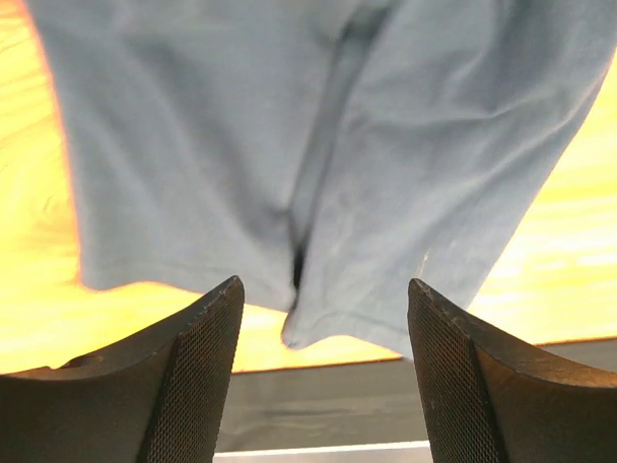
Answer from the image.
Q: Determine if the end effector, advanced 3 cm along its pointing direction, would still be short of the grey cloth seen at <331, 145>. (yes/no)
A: Yes
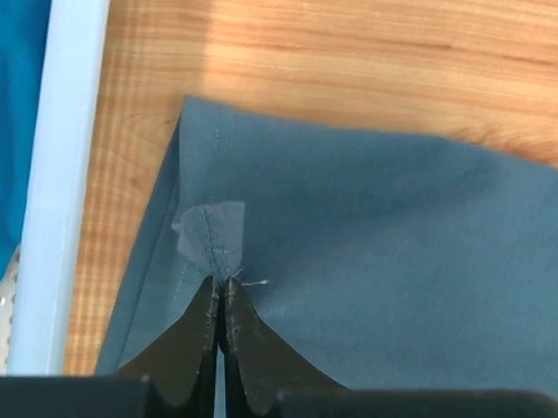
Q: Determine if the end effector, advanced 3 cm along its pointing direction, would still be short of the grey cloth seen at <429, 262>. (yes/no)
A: Yes
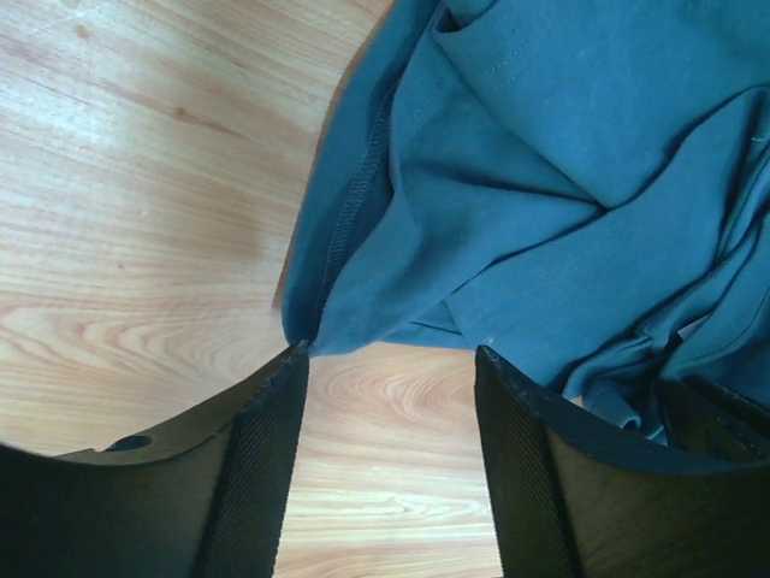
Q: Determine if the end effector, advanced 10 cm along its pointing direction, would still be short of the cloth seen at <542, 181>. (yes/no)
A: No
